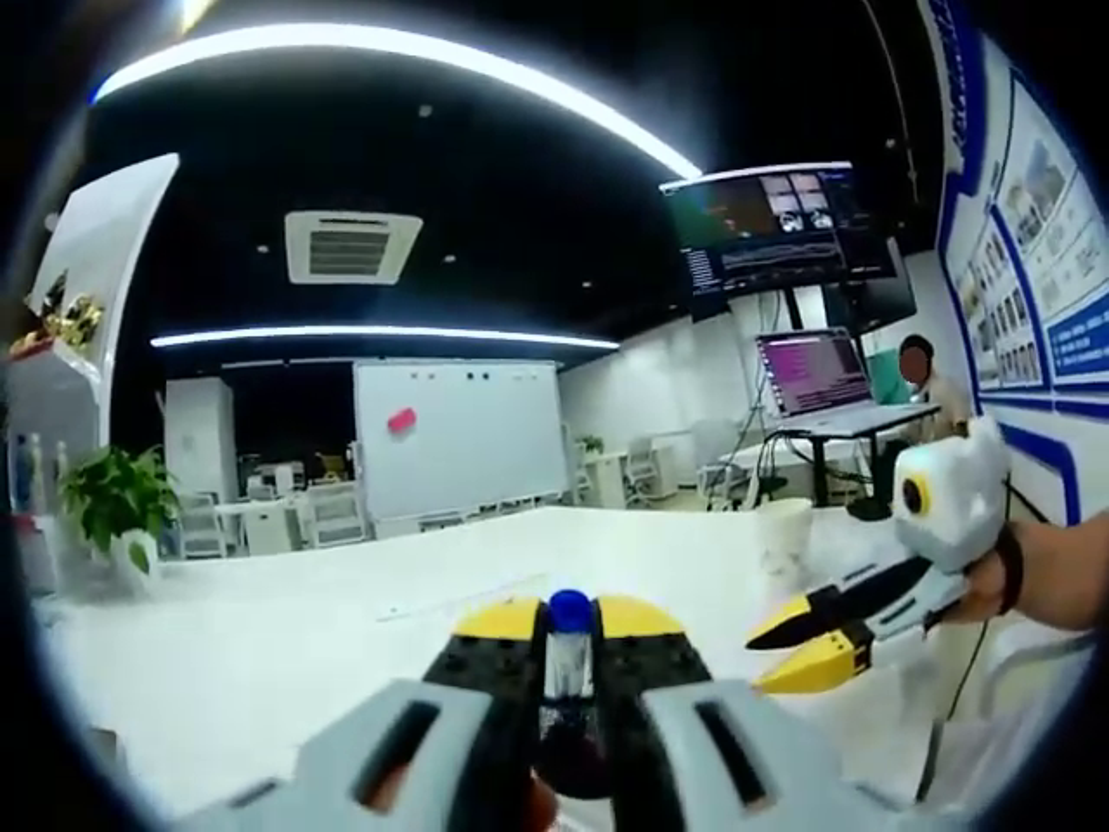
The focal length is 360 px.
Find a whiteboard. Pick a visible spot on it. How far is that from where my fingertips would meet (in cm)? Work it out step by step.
Where the fingertips would meet: pixel (560, 562), depth ≈ 12.4 cm
Whiteboard: pixel (482, 442), depth ≈ 143.3 cm
Ahead = object depth − fingertip depth = 143.3 − 12.4 = 130.9 cm
Right of the fingertips ≈ -34.0 cm
Down from the fingertips ≈ 3.4 cm
Straight-line distance = √(ahead² + right² + down²) = √(130.9² + (-34.0)² + 3.4²) = 135.3 cm
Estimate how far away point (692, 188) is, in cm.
77.7
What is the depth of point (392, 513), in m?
1.183
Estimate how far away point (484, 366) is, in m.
1.489
